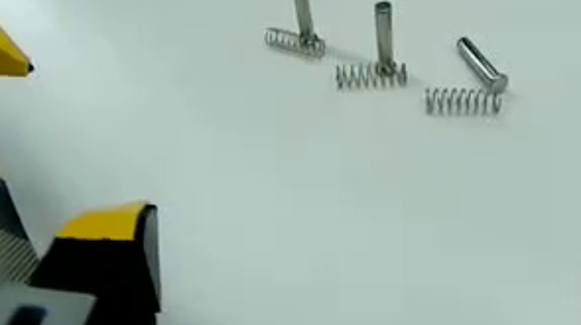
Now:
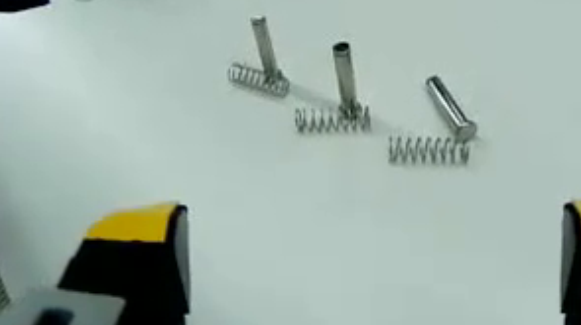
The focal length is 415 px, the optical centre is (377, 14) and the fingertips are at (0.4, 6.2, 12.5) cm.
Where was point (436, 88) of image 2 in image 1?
[466, 47]
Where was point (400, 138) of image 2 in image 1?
[437, 90]
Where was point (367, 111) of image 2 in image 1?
[404, 67]
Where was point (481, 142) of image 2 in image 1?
[512, 97]
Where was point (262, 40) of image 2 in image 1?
[301, 2]
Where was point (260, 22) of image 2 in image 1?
out of view
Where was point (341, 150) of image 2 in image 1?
[379, 103]
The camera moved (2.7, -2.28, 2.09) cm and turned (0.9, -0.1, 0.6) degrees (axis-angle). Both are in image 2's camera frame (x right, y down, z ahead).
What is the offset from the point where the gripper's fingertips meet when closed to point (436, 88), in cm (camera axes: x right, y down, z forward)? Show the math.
In image 1: (466, 47)
Lens distortion: small
Corrected for the turn = (466, 47) rotated by (-0.9, 0.1, -0.6) degrees = (467, 53)
Disparity in y = 53 - 88 = -35 px
Pixels from centre = 53 - 14 = 39 px
Depth = (focal length · move down - pixels from centre · move ahead) / disparity = (415 · (-2.28) - 39 · 2.09) / (-35) = (-946.2 - 81.51) / (-35) = -1027.71 / (-35) = 29.4 cm
Right of the camera ≈ 4.2 cm
Down from the camera ≈ 5.4 cm
From the fingertips = (right, down, depth) - fingertips = (4.2, 5.4, 29.4) - (0.4, 6.2, 12.5) = (3.8, -0.8, 16.9) cm
Would closing now pinch that exact spot? no
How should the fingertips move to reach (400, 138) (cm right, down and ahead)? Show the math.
In image 1: (437, 90)
Lens distortion: too large to triangulate
Depth by eye ≈ 25.9 cm
Right of the camera ≈ 1.5 cm
Down from the camera ≈ 8.0 cm
From the fingertips = (right, down, depth) - fingertips = (1.5, 8.0, 25.9) - (0.4, 6.2, 12.5) = (1.1, 1.8, 13.4) cm
Would closing now pinch that exact spot? no
